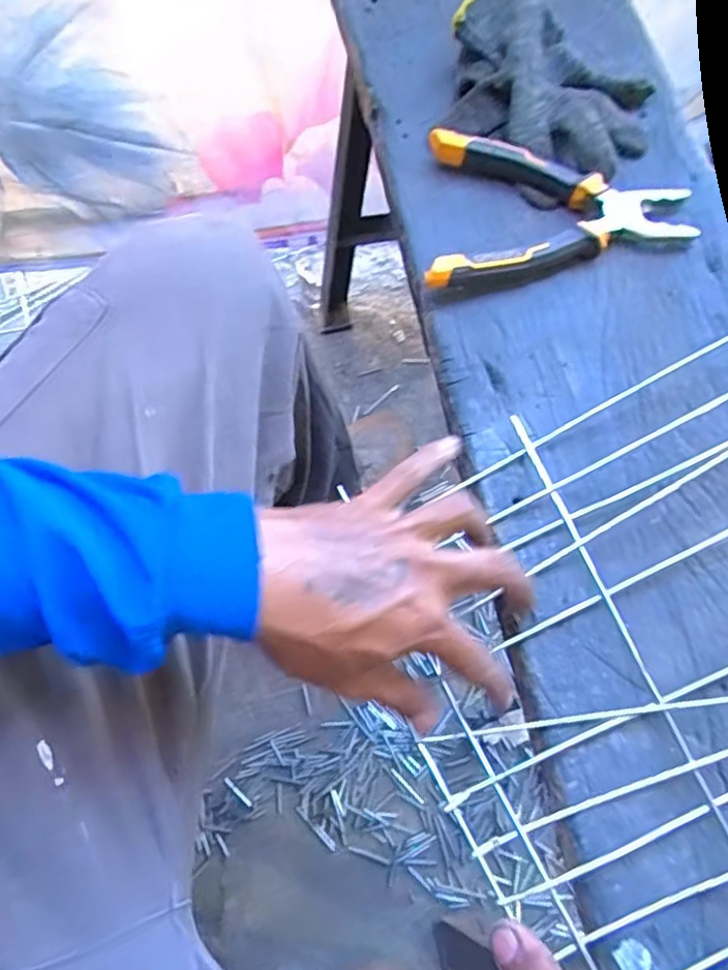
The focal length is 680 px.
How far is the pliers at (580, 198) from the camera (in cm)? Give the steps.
Opposite edges: (429, 133), (700, 233)
Real size across the line of sight ≈ 20.4 cm
Size in the image = √((700 − 429)² + (233 − 133)²) = 289 px
Distance = focal length × real size ÷ size in the image = 680 × 20.4 ÷ 289 = 48.0 cm
